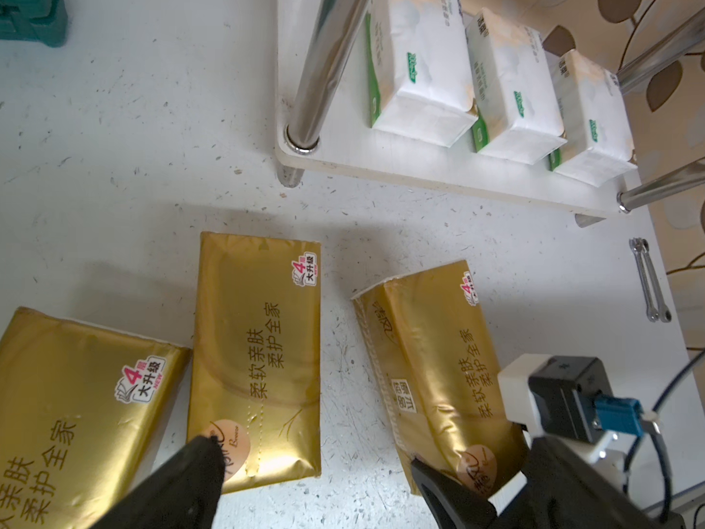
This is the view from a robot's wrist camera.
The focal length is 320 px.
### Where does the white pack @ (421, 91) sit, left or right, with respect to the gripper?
Right.

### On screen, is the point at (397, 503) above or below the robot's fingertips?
Below.

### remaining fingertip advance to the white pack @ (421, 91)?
237 millimeters.

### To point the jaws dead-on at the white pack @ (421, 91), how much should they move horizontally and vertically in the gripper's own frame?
Right by 37 millimeters; up by 90 millimeters.

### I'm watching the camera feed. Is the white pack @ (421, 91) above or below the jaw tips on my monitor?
Above.

